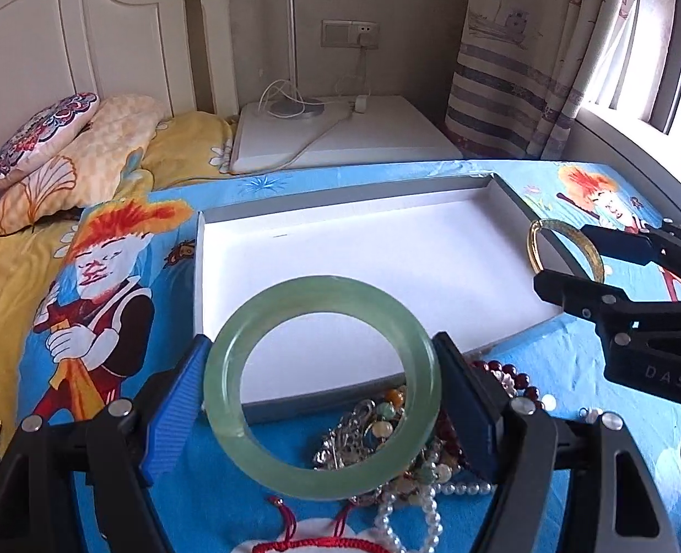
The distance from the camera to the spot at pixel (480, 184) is 32.4 centimetres.
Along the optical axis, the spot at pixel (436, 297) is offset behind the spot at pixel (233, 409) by 15.0 centimetres.
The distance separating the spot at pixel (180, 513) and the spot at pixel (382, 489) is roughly 11.1 centimetres.
